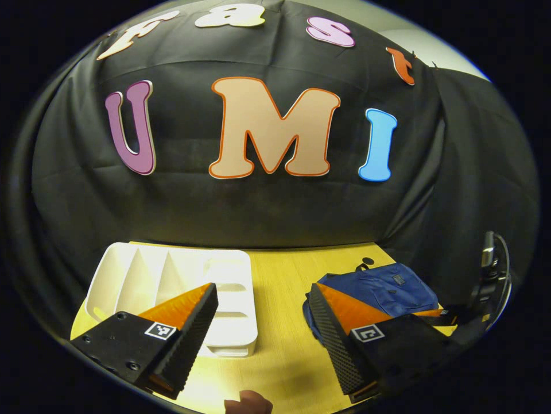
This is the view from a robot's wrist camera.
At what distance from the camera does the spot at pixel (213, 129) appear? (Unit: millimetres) Roughly 324 millimetres.
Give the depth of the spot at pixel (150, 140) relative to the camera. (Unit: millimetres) Roughly 304 millimetres.
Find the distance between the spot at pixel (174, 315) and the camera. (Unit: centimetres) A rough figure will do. Roughly 7 centimetres.
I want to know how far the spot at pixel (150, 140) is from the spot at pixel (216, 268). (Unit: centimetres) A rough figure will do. Roughly 33 centimetres.
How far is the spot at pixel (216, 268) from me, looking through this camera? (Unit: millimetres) Roughly 302 millimetres.
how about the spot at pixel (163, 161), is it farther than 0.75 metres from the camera Nope.
